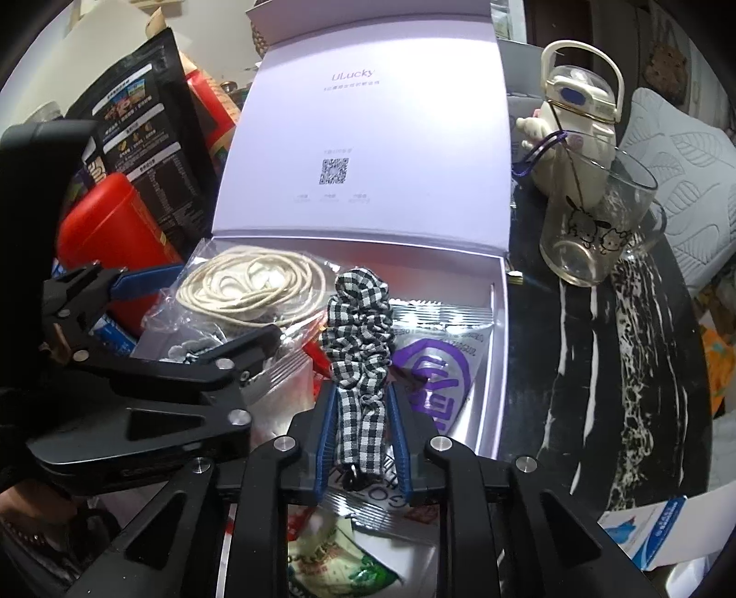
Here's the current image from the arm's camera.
the spot at pixel [517, 265] depth (from camera) = 0.213 m
the spot at pixel [539, 359] distance from lens = 0.163 m
far object the spot at pixel [540, 188] vs the spot at pixel [123, 361] = the spot at pixel [540, 188]
lens-to-spot at pixel [439, 425] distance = 0.110 m
closer to camera (the spot at pixel [453, 360] vs the spot at pixel [534, 137]) = the spot at pixel [453, 360]
measured distance the spot at pixel [539, 359] to the spot at pixel [517, 265] = 0.088 m
Euclidean distance the spot at pixel [453, 360] to the spot at pixel [439, 425] = 0.030 m
